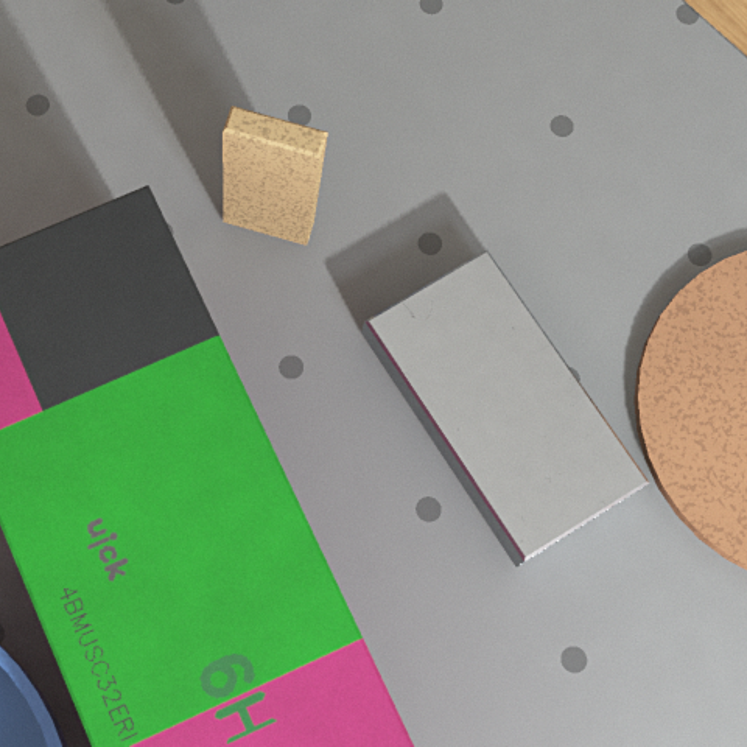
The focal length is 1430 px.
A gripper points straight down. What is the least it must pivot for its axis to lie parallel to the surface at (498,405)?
90 deg

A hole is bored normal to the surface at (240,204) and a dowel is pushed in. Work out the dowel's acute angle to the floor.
0 deg

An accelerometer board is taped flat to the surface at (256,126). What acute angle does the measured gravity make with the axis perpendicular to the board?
1 deg

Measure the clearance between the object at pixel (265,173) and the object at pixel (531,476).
30mm

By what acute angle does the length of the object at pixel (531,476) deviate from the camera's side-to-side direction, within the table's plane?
57 deg

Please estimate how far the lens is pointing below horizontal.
73 deg

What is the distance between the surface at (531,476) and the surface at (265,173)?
106mm

